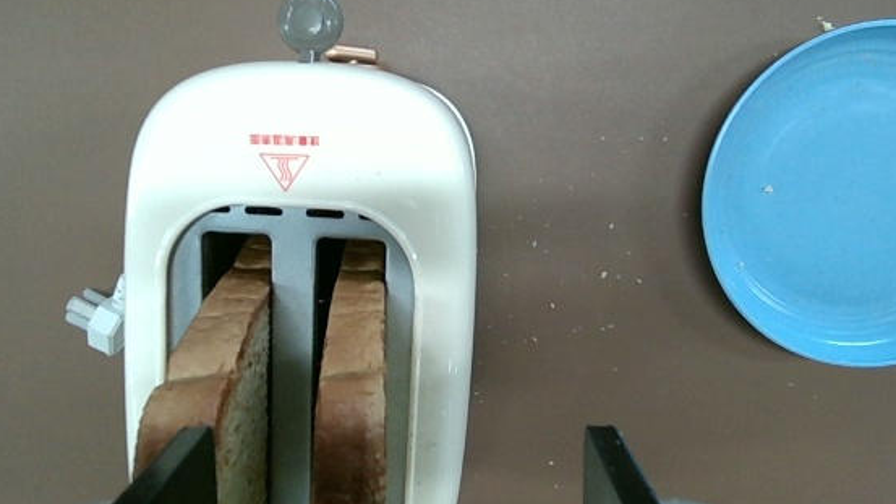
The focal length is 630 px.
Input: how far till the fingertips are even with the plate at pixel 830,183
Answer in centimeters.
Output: 21.0 cm.
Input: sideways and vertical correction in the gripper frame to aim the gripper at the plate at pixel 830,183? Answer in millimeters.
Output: Right 240 mm / up 55 mm.
